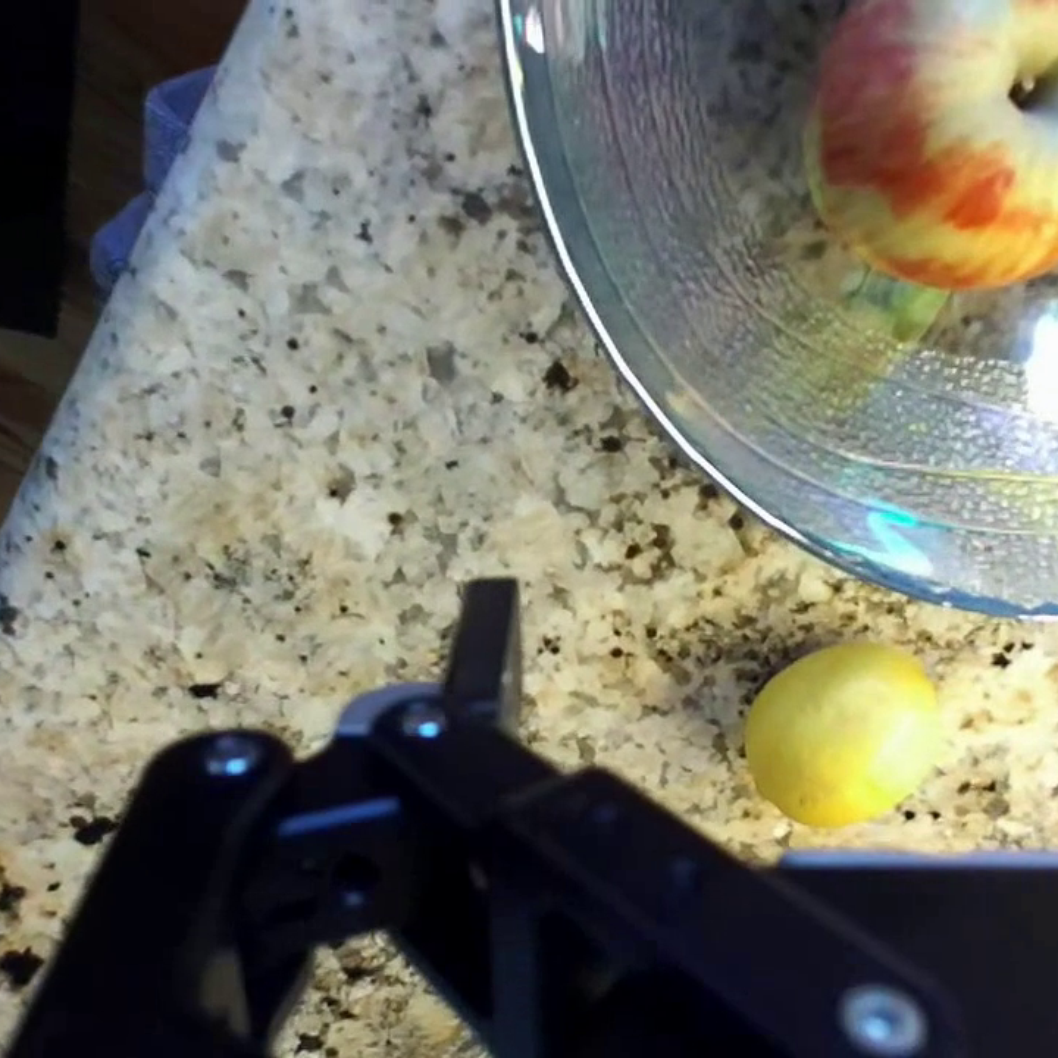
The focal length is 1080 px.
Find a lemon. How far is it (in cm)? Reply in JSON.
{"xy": [841, 733], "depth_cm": 34.9}
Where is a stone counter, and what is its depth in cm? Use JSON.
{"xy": [301, 441], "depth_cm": 34.4}
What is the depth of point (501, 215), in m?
0.319
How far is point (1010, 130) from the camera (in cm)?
23.9
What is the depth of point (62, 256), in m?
1.167
